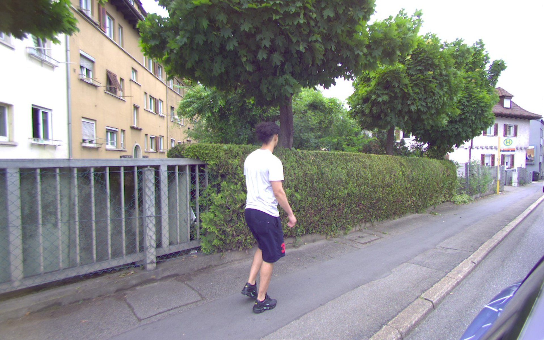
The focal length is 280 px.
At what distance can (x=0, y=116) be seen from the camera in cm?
897

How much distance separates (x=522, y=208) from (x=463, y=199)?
1803 millimetres

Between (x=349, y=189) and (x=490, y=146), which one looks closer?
(x=349, y=189)

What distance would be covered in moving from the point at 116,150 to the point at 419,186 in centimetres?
1533

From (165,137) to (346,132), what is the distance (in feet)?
56.3

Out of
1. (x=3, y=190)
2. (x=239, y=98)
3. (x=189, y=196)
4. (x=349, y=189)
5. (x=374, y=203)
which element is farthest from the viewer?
(x=374, y=203)

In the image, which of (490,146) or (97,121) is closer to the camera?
(97,121)

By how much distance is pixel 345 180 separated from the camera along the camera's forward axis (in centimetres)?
539

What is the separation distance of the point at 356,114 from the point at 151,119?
17.6 meters

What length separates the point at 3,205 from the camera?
2463 mm

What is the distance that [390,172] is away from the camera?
21.8ft

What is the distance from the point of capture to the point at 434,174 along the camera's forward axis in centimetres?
864

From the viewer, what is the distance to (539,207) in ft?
38.1

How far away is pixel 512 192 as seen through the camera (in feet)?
55.7

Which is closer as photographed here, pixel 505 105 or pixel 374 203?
pixel 374 203

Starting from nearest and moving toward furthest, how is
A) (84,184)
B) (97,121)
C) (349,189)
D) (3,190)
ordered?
(3,190)
(84,184)
(349,189)
(97,121)

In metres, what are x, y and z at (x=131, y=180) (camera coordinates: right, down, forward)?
(-1.54, 0.14, 3.18)

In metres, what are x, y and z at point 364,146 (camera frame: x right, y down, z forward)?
(4.54, -0.92, 13.32)

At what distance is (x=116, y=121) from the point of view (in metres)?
16.1

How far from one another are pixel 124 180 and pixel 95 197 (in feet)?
1.08

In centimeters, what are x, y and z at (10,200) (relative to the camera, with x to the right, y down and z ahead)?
(-224, 28, 244)

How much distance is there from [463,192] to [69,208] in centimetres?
1371

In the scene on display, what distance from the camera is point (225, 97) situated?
16.7 feet
